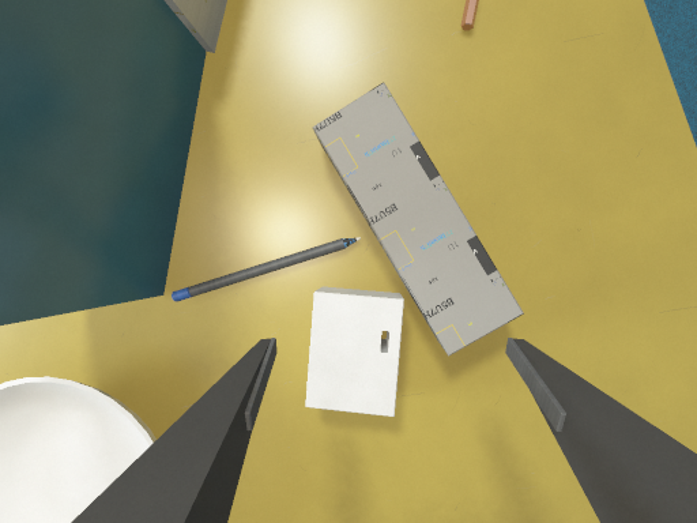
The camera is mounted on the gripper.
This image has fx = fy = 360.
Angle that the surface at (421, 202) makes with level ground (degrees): 0
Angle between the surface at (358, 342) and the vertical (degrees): 90
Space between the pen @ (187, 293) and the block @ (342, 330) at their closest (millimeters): 19
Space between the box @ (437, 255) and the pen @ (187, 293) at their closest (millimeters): 9
